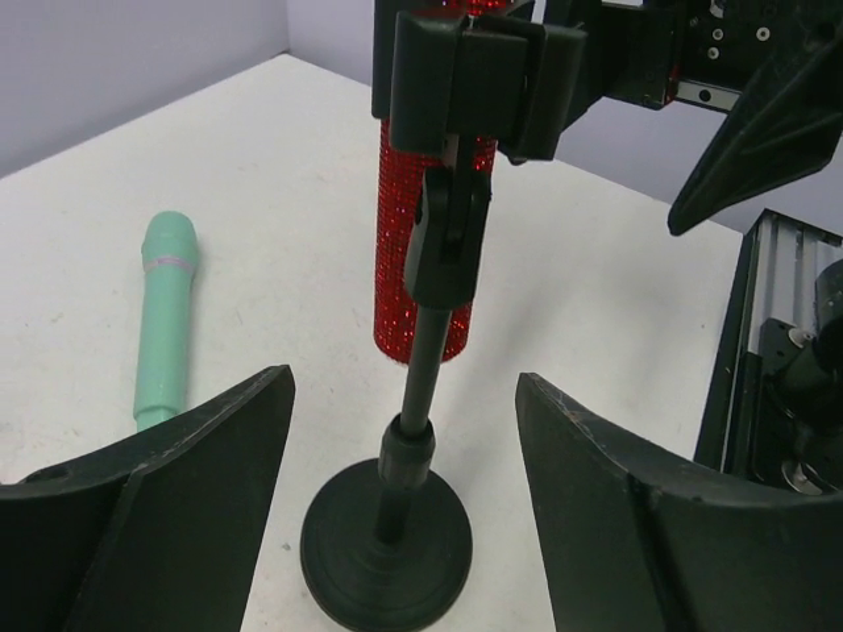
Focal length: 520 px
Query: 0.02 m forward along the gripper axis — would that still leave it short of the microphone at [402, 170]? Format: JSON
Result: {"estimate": true}
